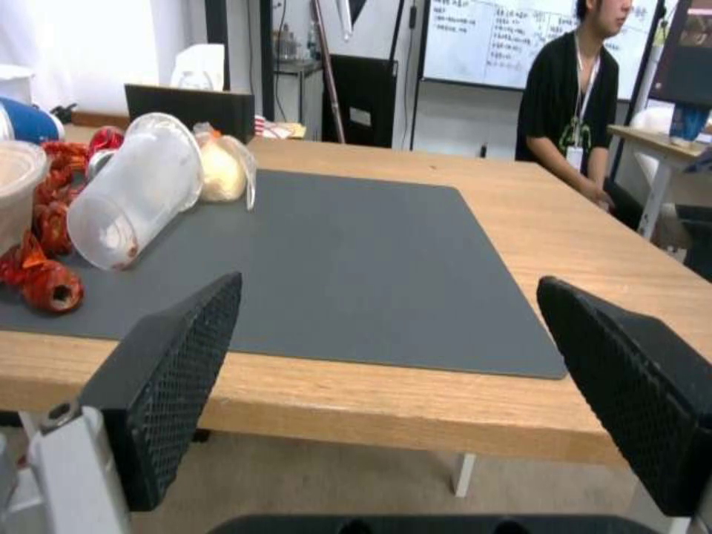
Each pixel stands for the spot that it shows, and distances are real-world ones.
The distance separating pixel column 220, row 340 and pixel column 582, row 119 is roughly 203.0 cm.
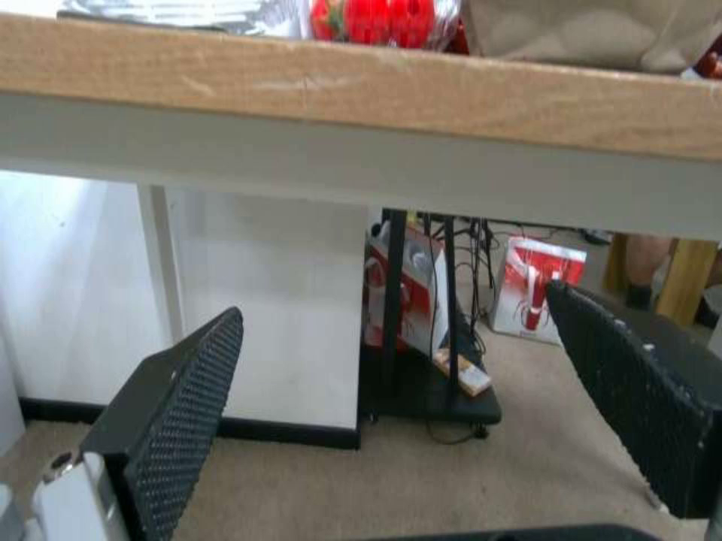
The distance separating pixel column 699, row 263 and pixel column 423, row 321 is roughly 151.8 cm.
